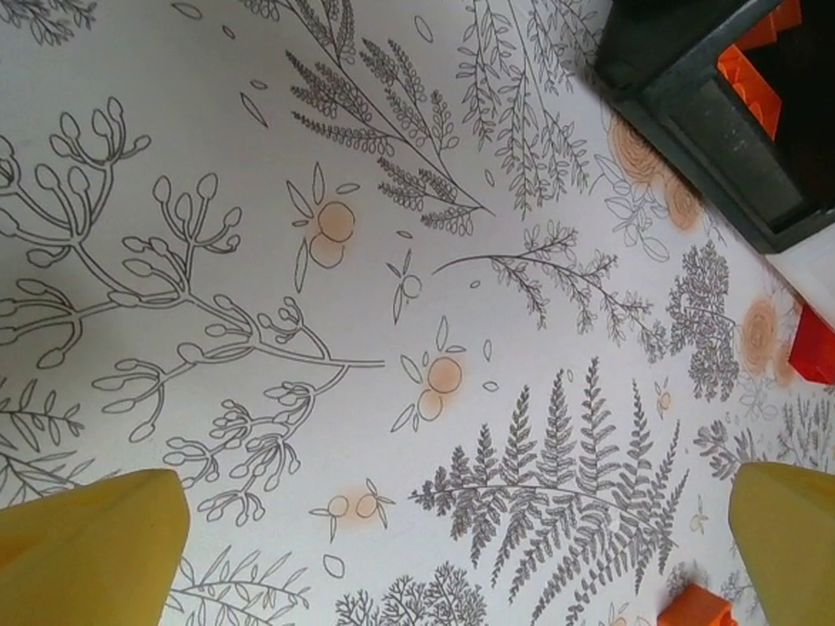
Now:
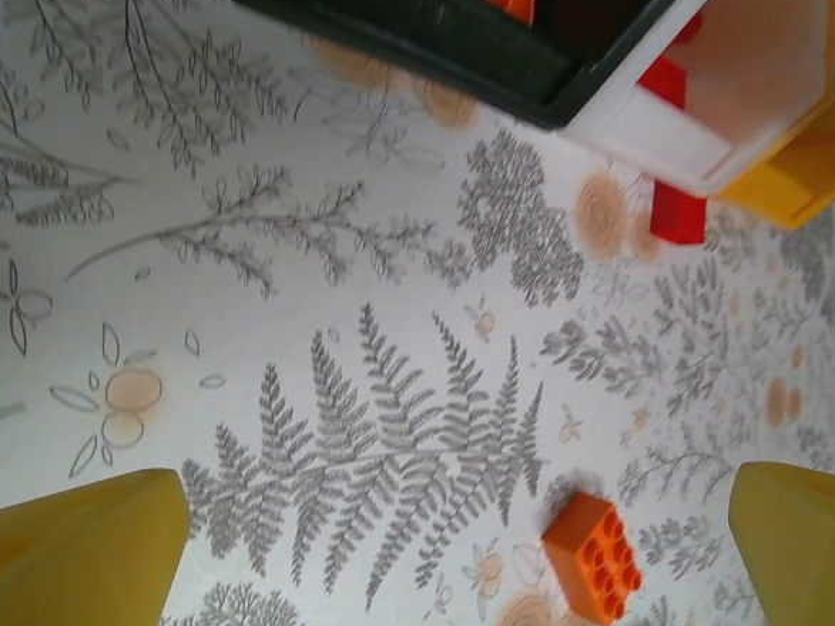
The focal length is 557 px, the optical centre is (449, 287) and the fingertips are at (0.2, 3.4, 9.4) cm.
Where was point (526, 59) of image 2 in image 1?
[777, 193]
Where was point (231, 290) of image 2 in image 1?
[521, 315]
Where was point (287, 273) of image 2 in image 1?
[555, 313]
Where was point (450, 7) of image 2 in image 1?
[749, 141]
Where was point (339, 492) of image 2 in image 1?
[539, 514]
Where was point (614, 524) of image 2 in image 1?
[730, 623]
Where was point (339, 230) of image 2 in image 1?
[594, 289]
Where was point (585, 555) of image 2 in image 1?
out of view
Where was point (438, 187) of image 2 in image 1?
[660, 275]
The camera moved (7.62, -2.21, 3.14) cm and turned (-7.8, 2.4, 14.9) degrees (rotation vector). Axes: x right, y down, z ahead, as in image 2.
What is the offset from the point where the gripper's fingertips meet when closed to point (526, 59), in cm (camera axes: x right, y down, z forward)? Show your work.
Match in image 1: (777, 193)
Lens distortion: small
With the camera's turn undone = (777, 193) rotated by (7.8, -2.4, -14.9) degrees = (714, 35)
Disparity in x = 714 - 526 = 188 px
Pixels from centre = 714 - 449 = 265 px
Depth = (focal length * move right - pixels from centre * move ahead) / disparity = (557 * 7.62 - 265 * 3.14) / 188 = (4244.34 - 832.1) / 188 = 3412.24 / 188 = 18.2 cm
Right of the camera = (x - centre x) * depth / focal length = (526 - 449) * 18.2 / 557 = 2.5 cm
Down from the camera = (y - centre y) * depth / focal length = (59 - 287) * 18.2 / 557 = -7.4 cm
From the fingertips = (right, down, depth) - fingertips = (2.5, -7.4, 18.2) - (0.2, 3.4, 9.4) = (2.3, -10.8, 8.8) cm
Is that point where the fingertips would close? no
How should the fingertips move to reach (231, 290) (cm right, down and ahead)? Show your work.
Match in image 1: (521, 315)
Lens distortion: small
With the camera's turn undone = (521, 315) rotated by (7.8, -2.4, -14.9) degrees = (493, 223)
Disparity in x = 493 - 231 = 262 px
Pixels from centre = 493 - 449 = 44 px
Depth = (focal length * move right - pixels from centre * move ahead) / disparity = (557 * 7.62 - 44 * 3.14) / 262 = (4244.34 - 138.16) / 262 = 4106.18 / 262 = 15.7 cm
Right of the camera = (x - centre x) * depth / focal length = (231 - 449) * 15.7 / 557 = -6.1 cm
Down from the camera = (y - centre y) * depth / focal length = (290 - 287) * 15.7 / 557 = 0.1 cm
From the fingertips = (right, down, depth) - fingertips = (-6.1, 0.1, 15.7) - (0.2, 3.4, 9.4) = (-6.3, -3.3, 6.3) cm
Is that point where the fingertips would close? no
